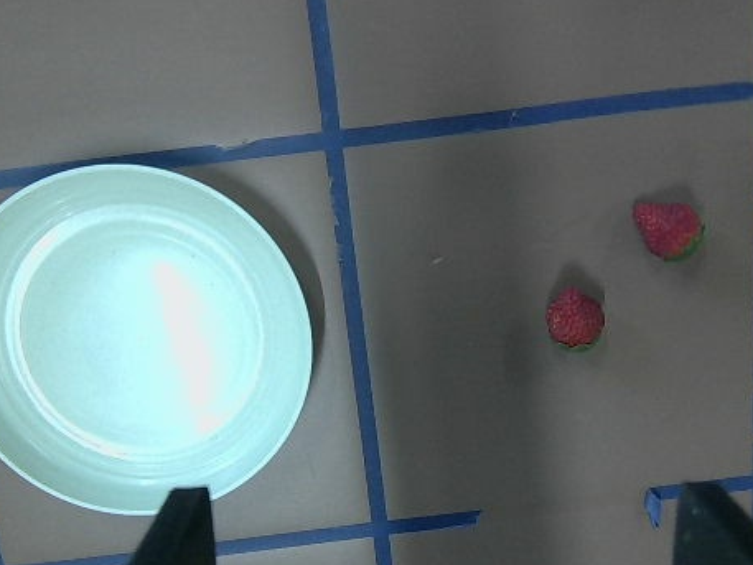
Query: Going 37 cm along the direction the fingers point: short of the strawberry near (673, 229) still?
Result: no
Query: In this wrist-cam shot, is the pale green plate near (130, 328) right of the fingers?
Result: no
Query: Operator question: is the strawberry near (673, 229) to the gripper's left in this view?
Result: no
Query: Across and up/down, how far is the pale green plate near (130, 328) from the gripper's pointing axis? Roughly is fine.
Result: 6 in left and 1 in down.
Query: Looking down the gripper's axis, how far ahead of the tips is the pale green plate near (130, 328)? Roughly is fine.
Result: Approx. 11 in.
